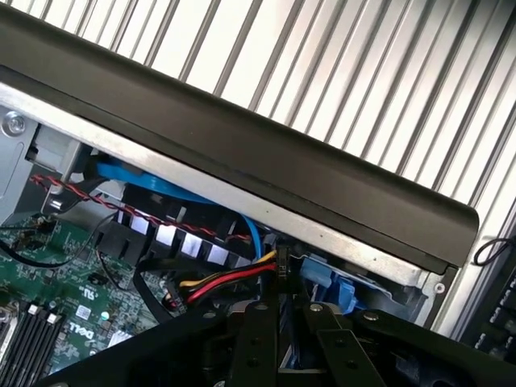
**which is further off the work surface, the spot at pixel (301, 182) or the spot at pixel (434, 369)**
The spot at pixel (434, 369)

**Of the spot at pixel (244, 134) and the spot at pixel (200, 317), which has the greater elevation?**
The spot at pixel (200, 317)

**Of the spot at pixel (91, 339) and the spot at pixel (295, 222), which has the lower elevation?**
The spot at pixel (91, 339)

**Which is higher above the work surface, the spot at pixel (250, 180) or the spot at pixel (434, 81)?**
The spot at pixel (250, 180)

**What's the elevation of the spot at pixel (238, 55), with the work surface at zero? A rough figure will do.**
0mm

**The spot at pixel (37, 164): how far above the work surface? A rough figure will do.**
106mm

